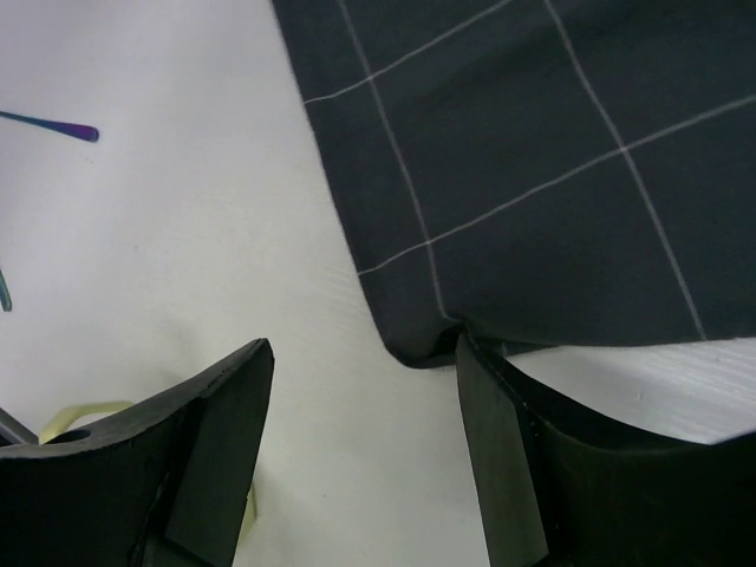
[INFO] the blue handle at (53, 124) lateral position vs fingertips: 25.1 cm left.
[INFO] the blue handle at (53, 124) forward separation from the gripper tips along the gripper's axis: 25.2 cm.
